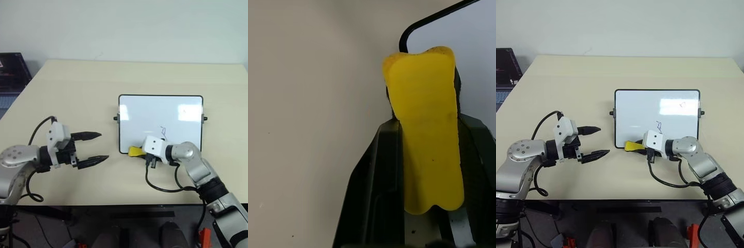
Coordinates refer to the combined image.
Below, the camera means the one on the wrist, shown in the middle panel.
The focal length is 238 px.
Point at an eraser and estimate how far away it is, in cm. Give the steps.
Location: (426, 122)
Edges: (417, 53), (436, 204)
Size in pixels = √((436 − 417)² + (204 − 53)²) = 152 px
True size ≈ 6.0 cm
Distance = focal length × true size ÷ size in pixels = 238 × 6.0 ÷ 152 = 9.4 cm
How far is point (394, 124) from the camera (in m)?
0.091
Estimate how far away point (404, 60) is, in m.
0.100
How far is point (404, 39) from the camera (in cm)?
12.7
